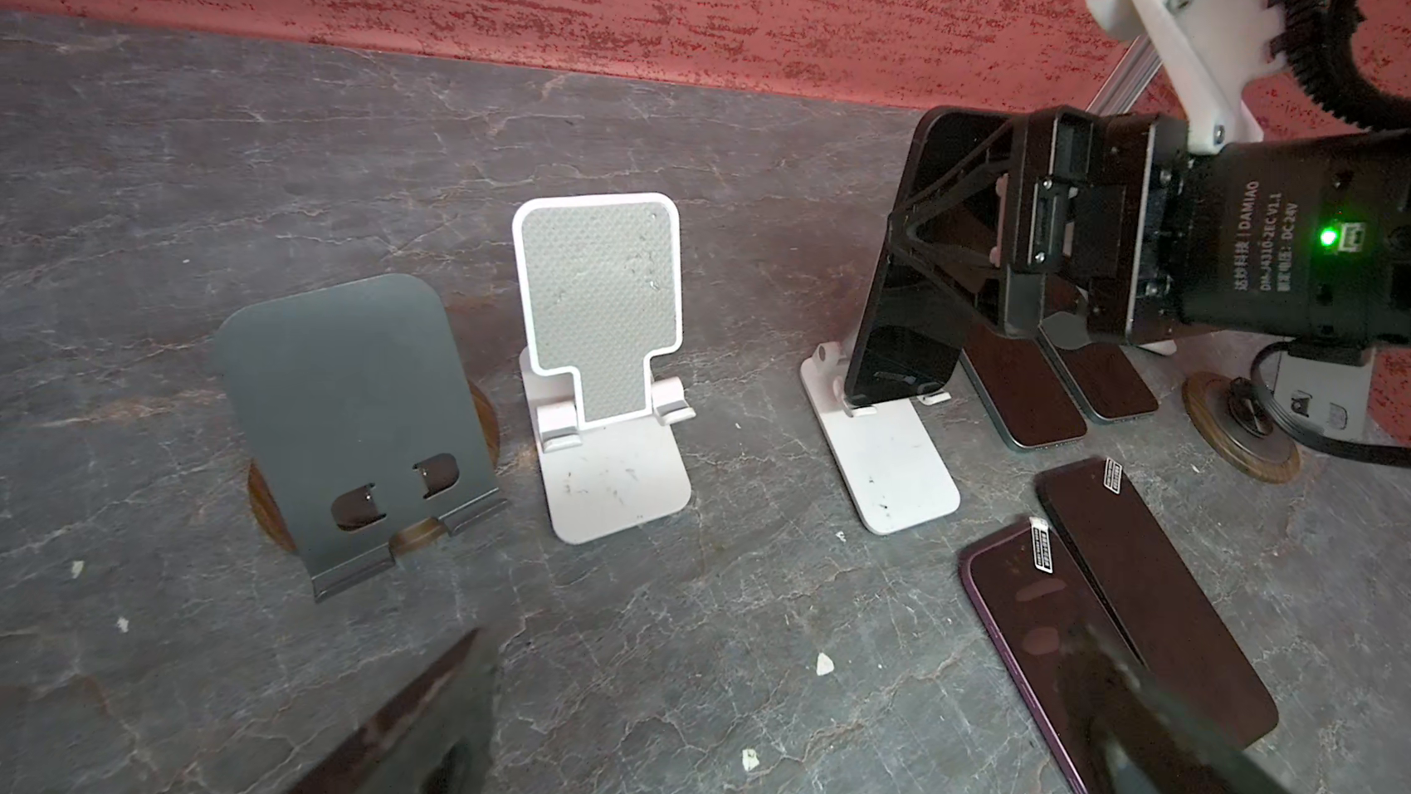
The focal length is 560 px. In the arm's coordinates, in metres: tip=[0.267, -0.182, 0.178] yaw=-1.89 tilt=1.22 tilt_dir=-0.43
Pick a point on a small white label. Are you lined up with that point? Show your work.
Small white label: at (1037, 523)
Spot straight below the gripper: (653, 789)
Offset right in the picture ~ 0.205 m
Offset up in the picture ~ 0.117 m
Picture right, in the arm's axes = (cos(yaw), sin(yaw)) = (cos(-1.89), sin(-1.89)) = (-0.314, -0.949)
Picture up, in the arm's axes = (-sin(yaw), cos(yaw)) = (0.949, -0.314)
Move = offset right * picture right + offset up * picture up = 0.205 * (-0.314, -0.949) + 0.117 * (0.949, -0.314) = (0.047, -0.231) m
Goal = tip + move = (0.267, -0.182) + (0.047, -0.231) = (0.314, -0.413) m
Length of the move = sqrt(0.047**2 + (-0.231)**2) = 0.236 m
Lined up (within 0.02 m)? 0.236 >= 0.02, so no
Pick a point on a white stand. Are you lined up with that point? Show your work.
White stand: at (888, 461)
Spot straight below the gripper: (653, 789)
Offset right in the picture ~ 0.115 m
Offset up in the picture ~ 0.144 m
Picture right, in the arm's axes = (cos(yaw), sin(yaw)) = (cos(-1.89), sin(-1.89)) = (-0.314, -0.949)
Picture up, in the arm's axes = (-sin(yaw), cos(yaw)) = (0.949, -0.314)
Move = offset right * picture right + offset up * picture up = 0.115 * (-0.314, -0.949) + 0.144 * (0.949, -0.314) = (0.101, -0.154) m
Goal = tip + move = (0.267, -0.182) + (0.101, -0.154) = (0.368, -0.336) m
Length of the move = sqrt(0.101**2 + (-0.154)**2) = 0.184 m
Lined up (within 0.02 m)? 0.184 >= 0.02, so no
